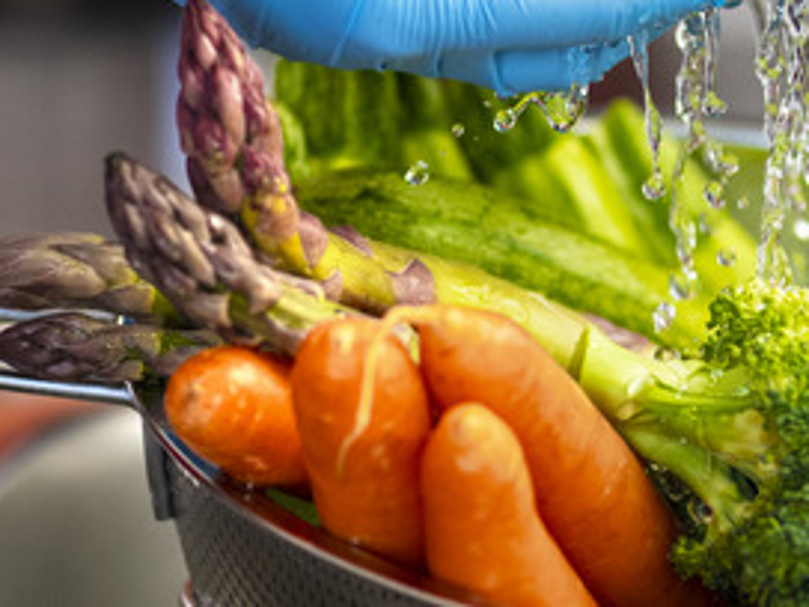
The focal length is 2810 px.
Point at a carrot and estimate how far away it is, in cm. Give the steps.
Pixel: (364, 435)
Opposite edges: (343, 319), (388, 557)
Size in the image = sqrt((388 - 343)^2 + (557 - 319)^2) = 242 px
True size ≈ 5.1 cm
Depth = focal length * true size / size in the image = 2810 * 5.1 / 242 = 59.2 cm
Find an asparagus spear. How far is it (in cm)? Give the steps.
Pixel: (260, 171)
Opposite edges: (182, 7), (370, 310)
Size in the image = sqrt((370 - 182)^2 + (310 - 7)^2) = 357 px
True size ≈ 7.8 cm
Depth = focal length * true size / size in the image = 2810 * 7.8 / 357 = 61.4 cm
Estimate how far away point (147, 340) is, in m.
0.630
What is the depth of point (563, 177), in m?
0.772
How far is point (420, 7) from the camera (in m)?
0.676
